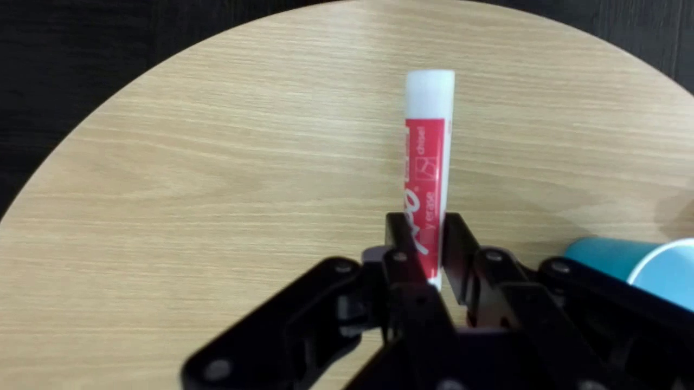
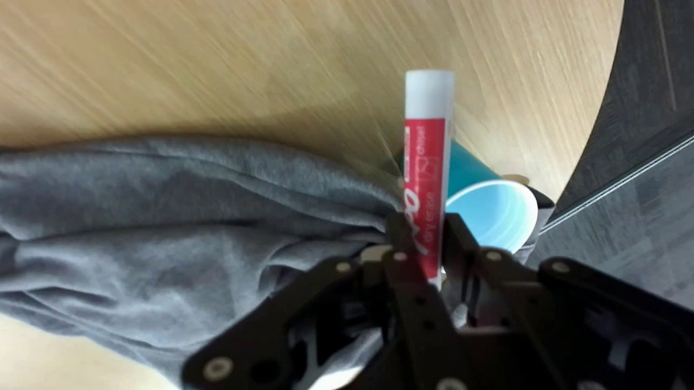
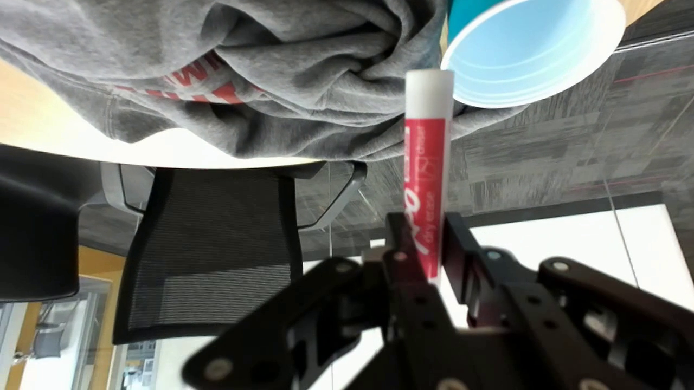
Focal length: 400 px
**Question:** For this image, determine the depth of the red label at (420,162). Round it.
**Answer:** 6 inches.

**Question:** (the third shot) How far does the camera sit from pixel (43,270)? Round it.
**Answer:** 43 inches.

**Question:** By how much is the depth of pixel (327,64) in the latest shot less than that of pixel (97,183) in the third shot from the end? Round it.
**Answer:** 4 inches.

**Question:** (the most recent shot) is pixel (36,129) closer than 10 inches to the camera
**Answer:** No.

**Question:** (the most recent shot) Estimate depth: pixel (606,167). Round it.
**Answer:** 91 inches.

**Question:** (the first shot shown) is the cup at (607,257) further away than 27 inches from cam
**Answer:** No.

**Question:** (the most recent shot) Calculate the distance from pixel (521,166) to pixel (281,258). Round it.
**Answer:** 66 inches.

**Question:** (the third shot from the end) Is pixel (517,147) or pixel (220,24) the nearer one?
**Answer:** Pixel (517,147).

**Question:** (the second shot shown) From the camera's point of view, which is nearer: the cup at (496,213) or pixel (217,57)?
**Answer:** Pixel (217,57).

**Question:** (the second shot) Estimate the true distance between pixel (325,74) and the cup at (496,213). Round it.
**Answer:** 8 inches.

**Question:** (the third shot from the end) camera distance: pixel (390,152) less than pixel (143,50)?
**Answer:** Yes.

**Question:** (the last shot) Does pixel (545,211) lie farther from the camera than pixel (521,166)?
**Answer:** Yes.

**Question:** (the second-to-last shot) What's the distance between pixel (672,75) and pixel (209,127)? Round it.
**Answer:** 68 inches.

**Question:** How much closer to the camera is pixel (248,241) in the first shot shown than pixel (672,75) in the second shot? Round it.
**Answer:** 41 inches.

